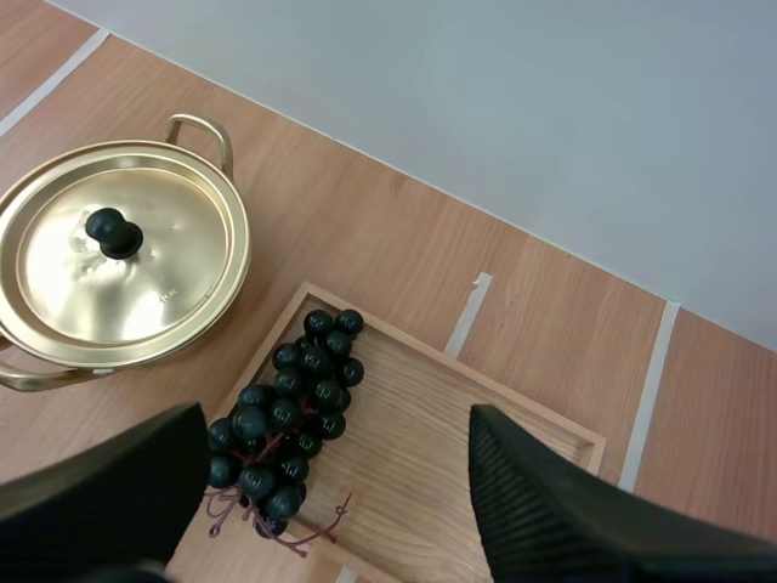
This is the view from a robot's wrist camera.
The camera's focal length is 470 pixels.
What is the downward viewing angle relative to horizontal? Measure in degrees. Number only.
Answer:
67
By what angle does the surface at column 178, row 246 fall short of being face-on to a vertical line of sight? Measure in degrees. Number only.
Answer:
11
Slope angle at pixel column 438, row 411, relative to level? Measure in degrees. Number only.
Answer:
1
